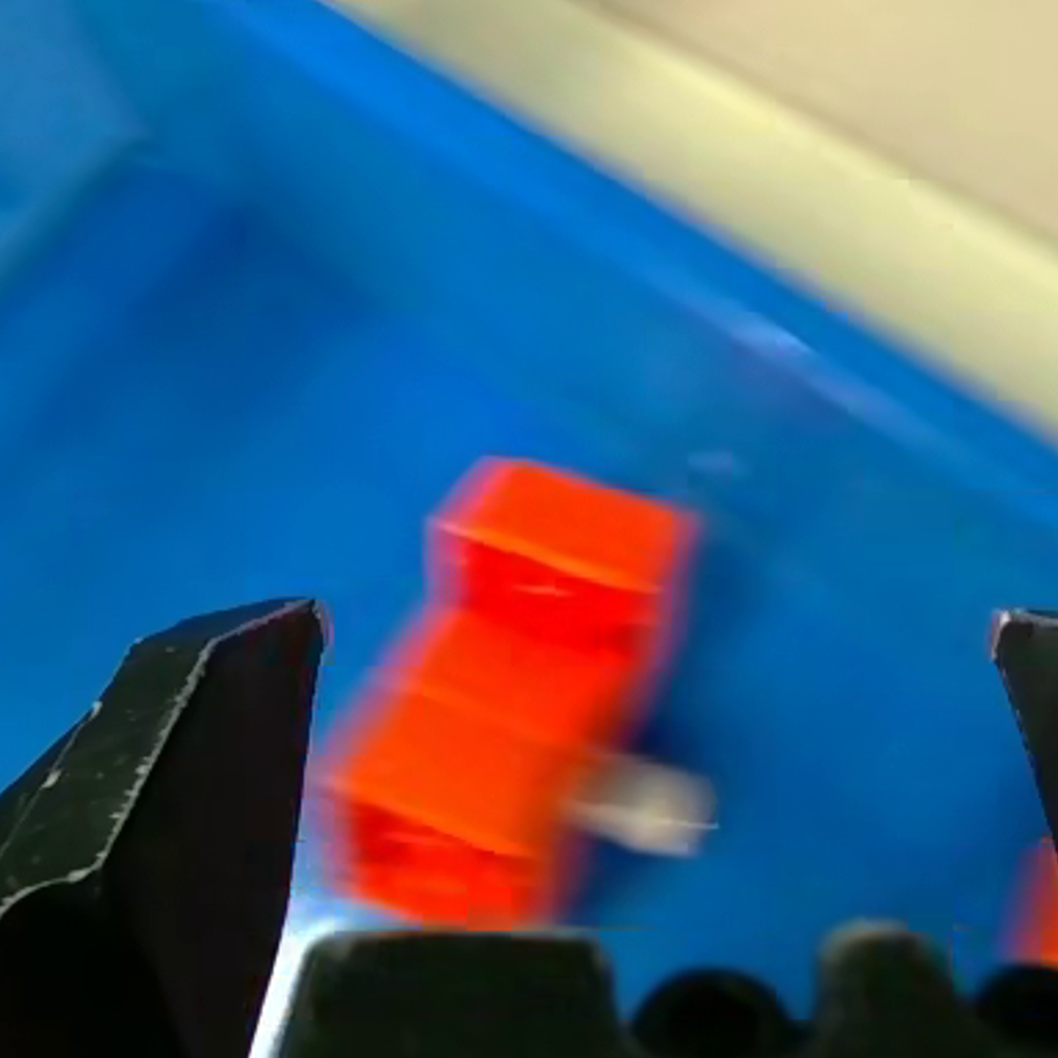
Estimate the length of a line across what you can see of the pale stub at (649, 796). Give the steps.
Real span: about 1.3 cm
Opposite edges: (632, 848), (659, 767)
Apparent span = sqrt((659 - 632)^2 + (848 - 767)^2) = 85 px
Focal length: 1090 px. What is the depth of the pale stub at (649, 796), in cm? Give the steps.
Depth = focal length * real span / apparent span = 1090 * 1.3 / 85 = 16.7 cm
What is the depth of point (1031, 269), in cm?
20.1
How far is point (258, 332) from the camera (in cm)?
21.2
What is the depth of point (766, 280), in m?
0.146
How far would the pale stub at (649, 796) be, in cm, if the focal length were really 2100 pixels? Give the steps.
Depth = focal length * real span / apparent span = 2100 * 1.3 / 85 = 32.1 cm
